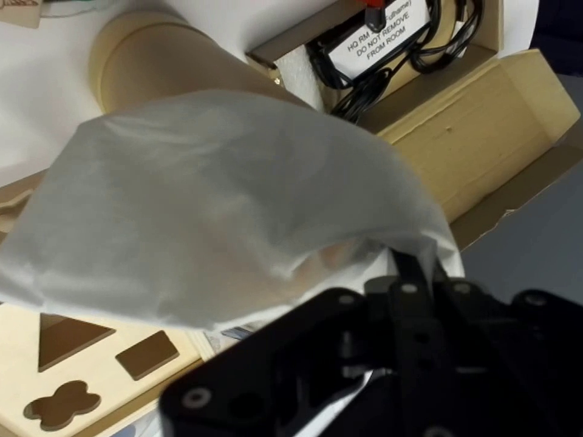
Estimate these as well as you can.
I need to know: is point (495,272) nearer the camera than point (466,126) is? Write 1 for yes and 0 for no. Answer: 0
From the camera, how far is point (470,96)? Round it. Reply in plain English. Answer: 46 centimeters, roughly.
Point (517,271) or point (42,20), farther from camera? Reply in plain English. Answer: Point (517,271) is further away.
